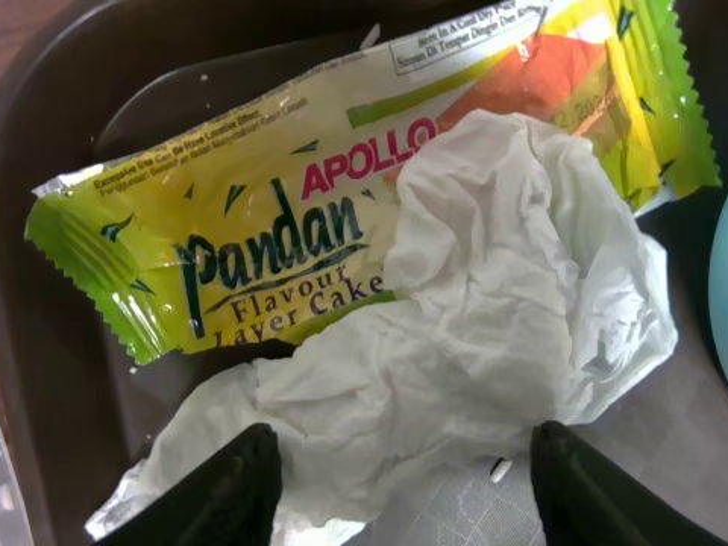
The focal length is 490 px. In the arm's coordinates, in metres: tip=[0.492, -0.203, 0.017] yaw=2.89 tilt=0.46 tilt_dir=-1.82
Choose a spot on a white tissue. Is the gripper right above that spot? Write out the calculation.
White tissue: at (527, 331)
Going straight down, the gripper lands at: (396, 448)
Gap right in the image ≈ 0.024 m
Gap up in the image ≈ 0.024 m
Image right, in the arm's axes = (cos(yaw), sin(yaw)) = (cos(2.89), sin(2.89)) = (-0.969, 0.249)
Image up, in the arm's axes = (-sin(yaw), cos(yaw)) = (-0.249, -0.969)
Move = gap right × image right + gap up × image up = 0.024 × (-0.969, 0.249) + 0.024 × (-0.249, -0.969) = (-0.029, -0.017) m
Target = tip + move = (0.492, -0.203) + (-0.029, -0.017) = (0.463, -0.220) m
Length of the move = √((-0.029)² + (-0.017)²) = 0.034 m
Lined up (within 0.02 m)? 0.034 ≥ 0.02, so no
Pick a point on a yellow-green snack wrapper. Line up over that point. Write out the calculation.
Yellow-green snack wrapper: at (220, 234)
Going straight down, the gripper lands at: (396, 448)
Gap right in the image ≈ -0.035 m
Gap up in the image ≈ 0.041 m
Image right, in the arm's axes = (cos(yaw), sin(yaw)) = (cos(2.89), sin(2.89)) = (-0.969, 0.249)
Image up, in the arm's axes = (-sin(yaw), cos(yaw)) = (-0.249, -0.969)
Move = gap right × image right + gap up × image up = -0.035 × (-0.969, 0.249) + 0.041 × (-0.249, -0.969) = (0.024, -0.048) m
Target = tip + move = (0.492, -0.203) + (0.024, -0.048) = (0.516, -0.251) m
Length of the move = √(0.024² + (-0.048)²) = 0.054 m
Already lined up (within 0.02 m)? 0.054 ≥ 0.02, so no
